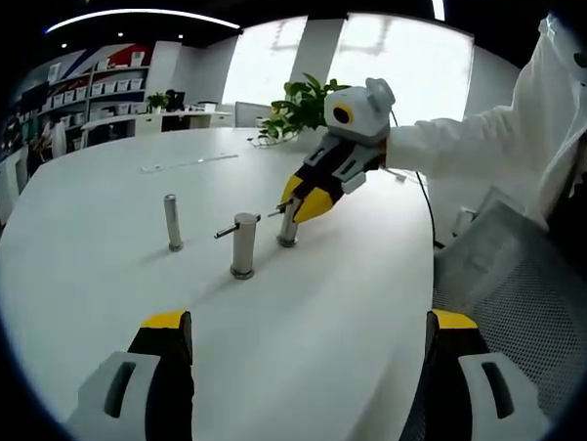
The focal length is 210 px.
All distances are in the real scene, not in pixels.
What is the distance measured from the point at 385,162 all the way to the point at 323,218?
14.0cm

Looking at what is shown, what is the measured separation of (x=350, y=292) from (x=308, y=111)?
0.796 m

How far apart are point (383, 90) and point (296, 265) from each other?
0.223m

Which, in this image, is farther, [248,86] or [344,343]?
[248,86]

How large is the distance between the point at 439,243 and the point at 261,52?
164.54 inches

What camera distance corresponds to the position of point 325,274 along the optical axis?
0.231m

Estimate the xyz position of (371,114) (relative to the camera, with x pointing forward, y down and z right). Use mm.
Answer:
(197, -118, 85)

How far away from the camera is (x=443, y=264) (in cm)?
28.2

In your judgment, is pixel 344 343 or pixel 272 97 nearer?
pixel 344 343

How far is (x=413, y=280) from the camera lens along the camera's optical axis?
0.808 ft

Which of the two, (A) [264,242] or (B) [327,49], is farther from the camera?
(B) [327,49]

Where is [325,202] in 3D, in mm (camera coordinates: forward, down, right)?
(228, -20, 36)

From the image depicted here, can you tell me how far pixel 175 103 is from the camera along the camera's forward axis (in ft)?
8.871

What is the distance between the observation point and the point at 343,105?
19.9cm

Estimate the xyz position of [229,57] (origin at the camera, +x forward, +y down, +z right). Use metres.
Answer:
(3.259, -3.483, -1.444)

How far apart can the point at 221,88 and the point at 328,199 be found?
4662mm

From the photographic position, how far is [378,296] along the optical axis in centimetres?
21.1

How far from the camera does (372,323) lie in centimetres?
17.7

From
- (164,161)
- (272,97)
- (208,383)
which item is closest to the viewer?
(208,383)

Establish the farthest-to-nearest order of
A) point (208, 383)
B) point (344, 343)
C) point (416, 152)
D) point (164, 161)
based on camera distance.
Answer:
point (164, 161)
point (416, 152)
point (344, 343)
point (208, 383)

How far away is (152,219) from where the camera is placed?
245 millimetres

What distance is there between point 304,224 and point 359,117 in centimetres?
17.7

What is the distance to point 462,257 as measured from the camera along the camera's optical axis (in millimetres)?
252
